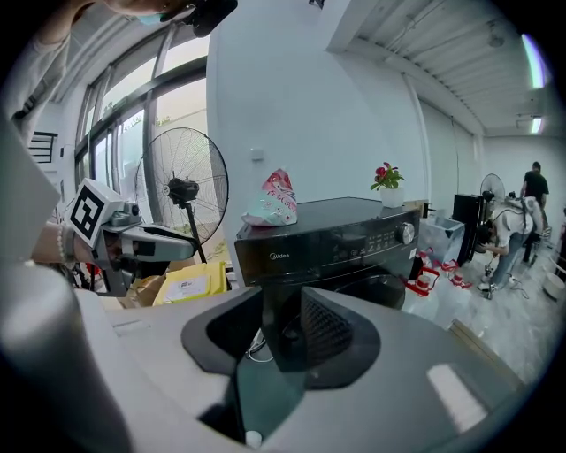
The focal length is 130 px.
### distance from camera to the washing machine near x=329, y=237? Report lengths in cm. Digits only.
30.5

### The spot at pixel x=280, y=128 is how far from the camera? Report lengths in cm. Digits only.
89.9

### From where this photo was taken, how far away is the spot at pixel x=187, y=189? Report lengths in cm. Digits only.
74.9

